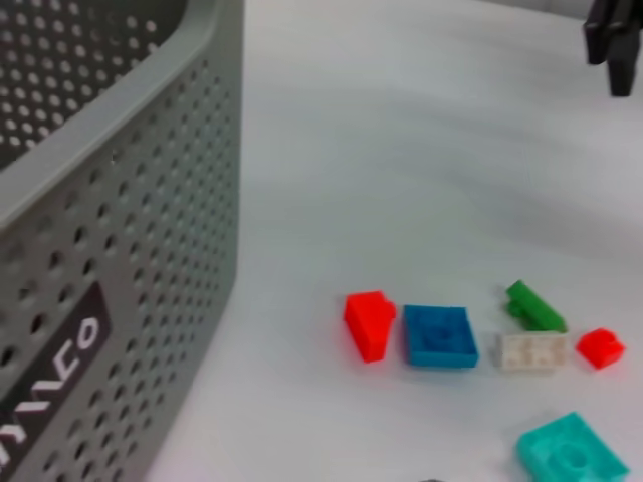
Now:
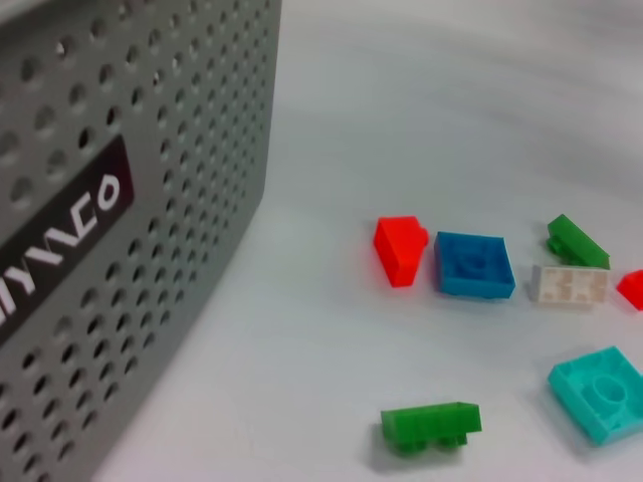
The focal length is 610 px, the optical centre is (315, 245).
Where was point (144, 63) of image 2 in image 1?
[115, 213]
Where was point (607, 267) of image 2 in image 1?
[564, 331]
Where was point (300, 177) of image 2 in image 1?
[272, 255]
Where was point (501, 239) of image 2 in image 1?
[464, 309]
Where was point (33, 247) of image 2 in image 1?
[22, 402]
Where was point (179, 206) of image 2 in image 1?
[154, 320]
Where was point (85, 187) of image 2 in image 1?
[66, 335]
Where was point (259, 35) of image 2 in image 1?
[222, 148]
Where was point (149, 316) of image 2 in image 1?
[131, 427]
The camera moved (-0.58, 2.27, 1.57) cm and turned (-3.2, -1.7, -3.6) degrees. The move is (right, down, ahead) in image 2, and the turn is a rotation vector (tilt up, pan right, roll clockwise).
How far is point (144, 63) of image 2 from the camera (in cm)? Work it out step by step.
In image 1: (115, 213)
Lens distortion: small
Corrected for the turn = (115, 213) rotated by (3.2, 1.7, 3.6) degrees = (137, 167)
Shift in y = 167 - 63 = 104 px
Pixels from centre = 167 - 245 = -78 px
Depth = (focal length * move down - pixels from centre * move ahead) / shift = (610 * 2.27 - (-78) * 1.57) / 104 = (1384.7 - (-122.46)) / 104 = 1507.16 / 104 = 14.5 cm
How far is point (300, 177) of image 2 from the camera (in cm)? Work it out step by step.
In image 1: (272, 255)
Lens distortion: small
Corrected for the turn = (272, 255) rotated by (3.2, 1.7, 3.6) degrees = (291, 219)
Shift in y = 219 - 177 = 42 px
Pixels from centre = 219 - 245 = -26 px
Depth = (focal length * move down - pixels from centre * move ahead) / shift = (610 * 2.27 - (-26) * 1.57) / 42 = (1384.7 - (-40.82)) / 42 = 1425.52 / 42 = 33.9 cm
